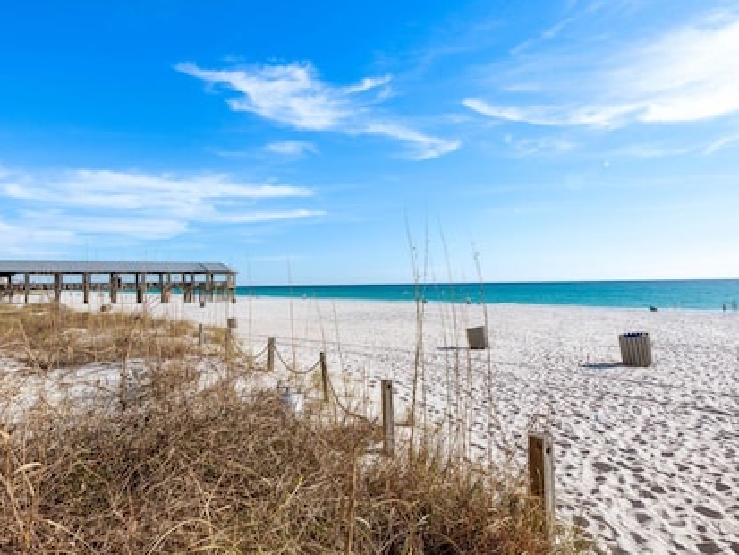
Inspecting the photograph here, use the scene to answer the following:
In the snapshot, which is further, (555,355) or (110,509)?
(555,355)

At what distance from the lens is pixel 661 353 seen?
11.3 metres

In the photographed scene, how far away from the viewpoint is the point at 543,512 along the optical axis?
7.52 feet

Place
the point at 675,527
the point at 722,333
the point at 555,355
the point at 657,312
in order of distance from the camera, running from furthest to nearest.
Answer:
the point at 657,312
the point at 722,333
the point at 555,355
the point at 675,527

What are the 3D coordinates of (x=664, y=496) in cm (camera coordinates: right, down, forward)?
(221, 165, 364)

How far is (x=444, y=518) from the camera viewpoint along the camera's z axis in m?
2.31

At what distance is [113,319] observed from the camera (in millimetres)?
9925

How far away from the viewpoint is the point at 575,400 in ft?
22.1

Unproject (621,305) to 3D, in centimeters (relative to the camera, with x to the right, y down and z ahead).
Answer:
(1981, 226, 3847)

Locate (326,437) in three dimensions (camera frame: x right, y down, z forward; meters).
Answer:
(-0.25, 0.97, 3.00)

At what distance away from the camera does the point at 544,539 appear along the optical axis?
2162mm

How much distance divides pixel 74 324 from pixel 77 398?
20.6ft

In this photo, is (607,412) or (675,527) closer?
(675,527)

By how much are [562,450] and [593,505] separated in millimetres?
1242

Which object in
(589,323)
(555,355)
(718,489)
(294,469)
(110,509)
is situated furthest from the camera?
(589,323)

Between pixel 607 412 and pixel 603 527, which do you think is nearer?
pixel 603 527

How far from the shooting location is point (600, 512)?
133 inches

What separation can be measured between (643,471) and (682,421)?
2.02 metres

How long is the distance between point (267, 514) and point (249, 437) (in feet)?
2.14

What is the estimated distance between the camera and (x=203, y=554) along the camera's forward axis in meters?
1.80

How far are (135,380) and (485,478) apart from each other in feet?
7.94

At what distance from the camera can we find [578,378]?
27.1 feet

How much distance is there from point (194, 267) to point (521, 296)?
141ft
